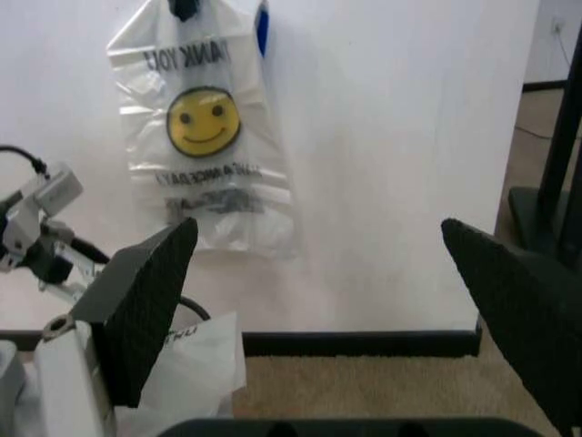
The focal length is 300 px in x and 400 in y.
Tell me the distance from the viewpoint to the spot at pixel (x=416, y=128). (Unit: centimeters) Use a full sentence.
The camera is separated from the spot at pixel (x=416, y=128) by 49.2 cm.
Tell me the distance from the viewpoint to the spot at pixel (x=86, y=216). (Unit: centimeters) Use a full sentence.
The camera is separated from the spot at pixel (x=86, y=216) by 60.6 cm.
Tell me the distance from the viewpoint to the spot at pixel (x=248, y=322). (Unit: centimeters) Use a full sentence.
The camera is separated from the spot at pixel (x=248, y=322) by 66.0 cm.
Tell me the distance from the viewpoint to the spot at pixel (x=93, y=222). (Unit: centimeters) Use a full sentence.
The camera is separated from the spot at pixel (x=93, y=222) by 61.0 cm.
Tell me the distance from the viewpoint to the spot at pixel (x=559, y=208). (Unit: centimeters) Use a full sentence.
The camera is separated from the spot at pixel (x=559, y=208) by 88.9 cm.
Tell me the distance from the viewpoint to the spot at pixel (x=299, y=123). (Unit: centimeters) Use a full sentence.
The camera is separated from the spot at pixel (x=299, y=123) by 50.7 cm.
